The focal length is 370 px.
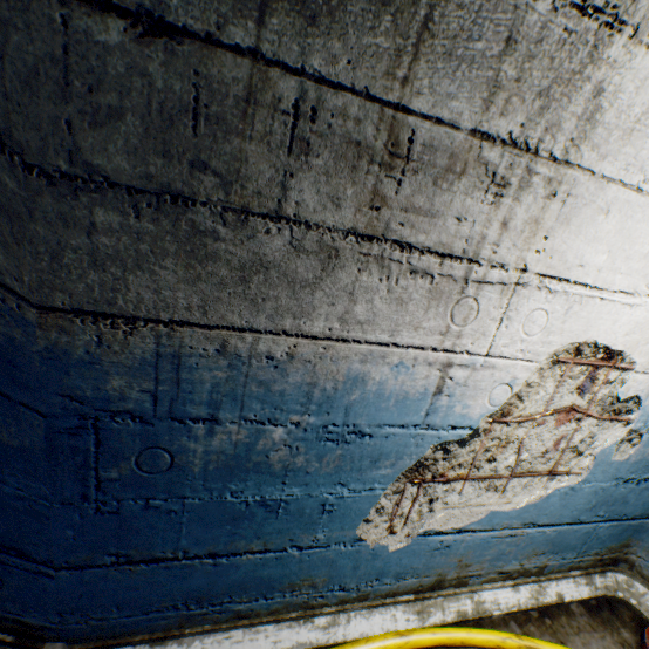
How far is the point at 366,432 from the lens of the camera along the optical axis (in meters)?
1.41

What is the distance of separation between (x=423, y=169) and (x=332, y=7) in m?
0.43

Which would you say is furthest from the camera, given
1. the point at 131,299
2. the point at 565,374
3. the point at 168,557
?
the point at 565,374

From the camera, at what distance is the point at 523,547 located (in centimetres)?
203

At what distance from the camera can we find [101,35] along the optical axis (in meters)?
0.80

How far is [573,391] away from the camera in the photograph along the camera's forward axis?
162 centimetres

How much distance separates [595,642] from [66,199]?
10.8 ft

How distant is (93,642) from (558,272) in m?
2.31

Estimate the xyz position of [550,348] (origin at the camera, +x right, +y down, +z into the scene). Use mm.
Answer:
(905, 100, 1484)

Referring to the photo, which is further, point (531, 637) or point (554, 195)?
point (531, 637)

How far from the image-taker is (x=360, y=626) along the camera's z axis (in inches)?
71.4

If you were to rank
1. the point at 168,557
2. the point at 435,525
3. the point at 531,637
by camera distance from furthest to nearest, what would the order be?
the point at 531,637, the point at 435,525, the point at 168,557

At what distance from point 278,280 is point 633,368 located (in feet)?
5.47

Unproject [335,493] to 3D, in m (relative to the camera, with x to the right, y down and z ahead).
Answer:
(0.05, 0.69, 1.49)

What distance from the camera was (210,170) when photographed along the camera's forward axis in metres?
0.95

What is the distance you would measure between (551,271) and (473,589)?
6.06 ft

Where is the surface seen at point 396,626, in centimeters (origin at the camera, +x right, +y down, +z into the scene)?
(38, 158, 187)

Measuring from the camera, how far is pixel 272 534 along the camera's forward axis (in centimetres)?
149

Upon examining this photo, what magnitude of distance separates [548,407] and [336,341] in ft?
3.53

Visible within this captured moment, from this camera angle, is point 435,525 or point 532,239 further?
point 435,525

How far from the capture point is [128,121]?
87cm

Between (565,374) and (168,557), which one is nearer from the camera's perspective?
(168,557)

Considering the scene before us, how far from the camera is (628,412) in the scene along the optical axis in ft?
5.87
